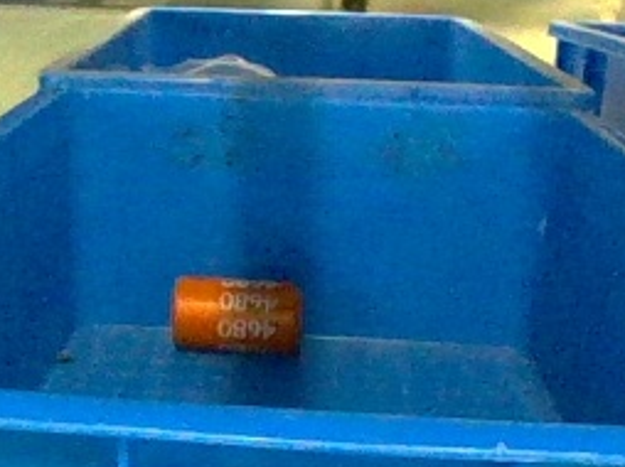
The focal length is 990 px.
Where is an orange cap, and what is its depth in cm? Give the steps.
Location: (239, 313)
Opposite edges: (170, 312), (301, 318)
Apparent size = sqrt((301 - 170)^2 + (318 - 312)^2) = 131 px
Actual size ≈ 8.0 cm
Depth = focal length * actual size / apparent size = 990 * 8.0 / 131 = 60.5 cm
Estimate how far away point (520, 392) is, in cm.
58.9
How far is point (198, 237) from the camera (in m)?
0.625
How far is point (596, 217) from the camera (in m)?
0.520
